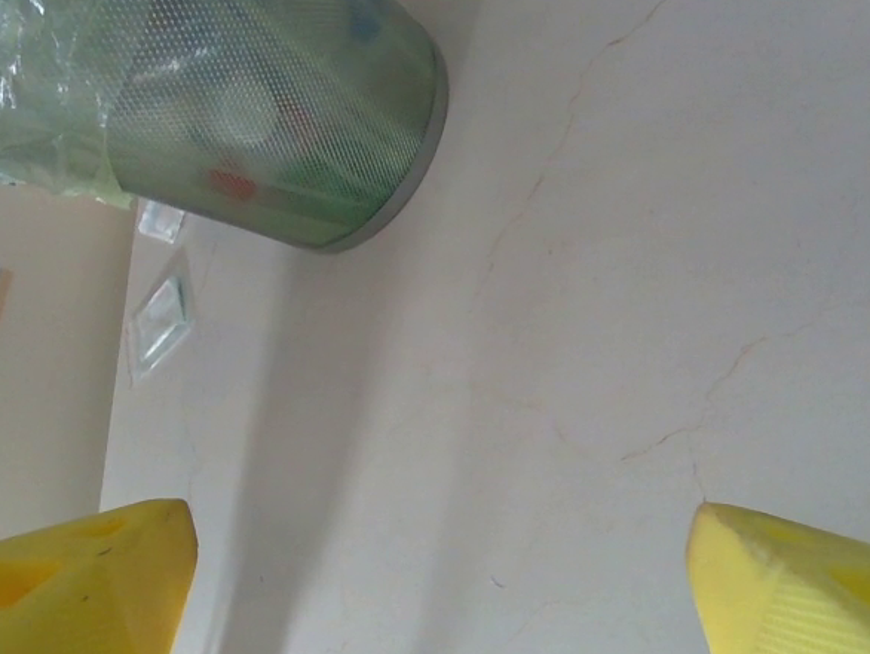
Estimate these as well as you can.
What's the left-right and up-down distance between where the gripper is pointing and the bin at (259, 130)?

It needs 111 millimetres left and 17 millimetres up.

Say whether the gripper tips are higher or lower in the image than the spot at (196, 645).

In the image, the gripper tips appear higher than the spot at (196, 645).

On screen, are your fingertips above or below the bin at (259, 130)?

In the 2D image, the fingertips are below the bin at (259, 130).

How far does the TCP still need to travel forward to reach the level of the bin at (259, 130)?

301 millimetres.

